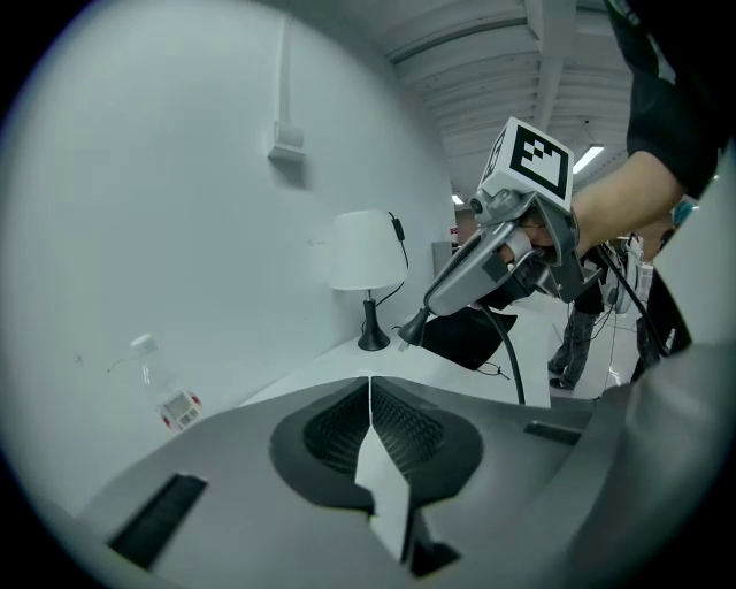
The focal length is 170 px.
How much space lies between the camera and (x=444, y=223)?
4.581 ft

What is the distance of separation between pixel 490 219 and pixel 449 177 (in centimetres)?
211.6

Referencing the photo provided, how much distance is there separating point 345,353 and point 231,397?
307mm

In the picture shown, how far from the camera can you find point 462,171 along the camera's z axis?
2.874 metres

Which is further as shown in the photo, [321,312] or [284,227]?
[321,312]

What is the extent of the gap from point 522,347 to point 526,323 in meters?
0.155

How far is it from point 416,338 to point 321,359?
1.201ft

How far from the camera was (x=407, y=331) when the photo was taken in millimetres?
175

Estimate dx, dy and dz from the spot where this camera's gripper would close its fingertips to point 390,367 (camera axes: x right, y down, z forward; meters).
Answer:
(0.046, 0.122, 0.285)

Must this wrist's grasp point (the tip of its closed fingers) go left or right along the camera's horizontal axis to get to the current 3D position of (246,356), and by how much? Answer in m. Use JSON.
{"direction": "left", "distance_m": 0.276}

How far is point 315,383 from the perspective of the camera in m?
0.366

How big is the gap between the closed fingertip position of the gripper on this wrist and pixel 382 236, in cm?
33.1

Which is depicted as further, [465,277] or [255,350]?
[255,350]

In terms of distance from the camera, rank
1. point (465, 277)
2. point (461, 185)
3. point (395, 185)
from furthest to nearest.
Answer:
1. point (461, 185)
2. point (395, 185)
3. point (465, 277)

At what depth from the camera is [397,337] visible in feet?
1.730

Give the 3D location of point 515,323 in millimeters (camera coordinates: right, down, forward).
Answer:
(484, 96, 464)

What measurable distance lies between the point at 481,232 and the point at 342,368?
401 mm

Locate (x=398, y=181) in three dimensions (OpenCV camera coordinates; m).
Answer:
(0.155, -0.574, 0.780)

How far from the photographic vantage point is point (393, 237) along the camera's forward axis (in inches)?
16.06

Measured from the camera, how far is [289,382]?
1.224ft

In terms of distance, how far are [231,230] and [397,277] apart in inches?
14.65

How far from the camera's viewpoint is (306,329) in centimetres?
44.9

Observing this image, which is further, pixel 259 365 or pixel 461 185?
pixel 461 185

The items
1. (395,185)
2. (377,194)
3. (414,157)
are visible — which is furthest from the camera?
(414,157)

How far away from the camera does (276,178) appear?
34.8 cm

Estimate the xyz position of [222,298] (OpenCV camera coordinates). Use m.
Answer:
(-0.291, 0.008, 0.288)

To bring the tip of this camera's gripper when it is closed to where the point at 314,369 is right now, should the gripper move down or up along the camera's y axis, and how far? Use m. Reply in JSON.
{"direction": "down", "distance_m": 0.142}
